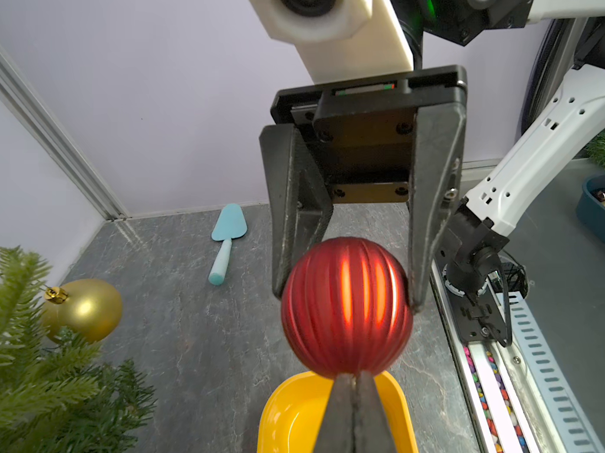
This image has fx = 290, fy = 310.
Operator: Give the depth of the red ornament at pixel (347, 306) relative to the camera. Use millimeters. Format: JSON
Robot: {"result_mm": 94}
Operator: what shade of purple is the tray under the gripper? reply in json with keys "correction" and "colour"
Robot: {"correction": "the tray isn't purple", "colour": "yellow"}
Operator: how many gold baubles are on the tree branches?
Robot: just one
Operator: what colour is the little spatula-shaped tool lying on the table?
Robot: light teal
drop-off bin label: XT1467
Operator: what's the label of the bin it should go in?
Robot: XT1467
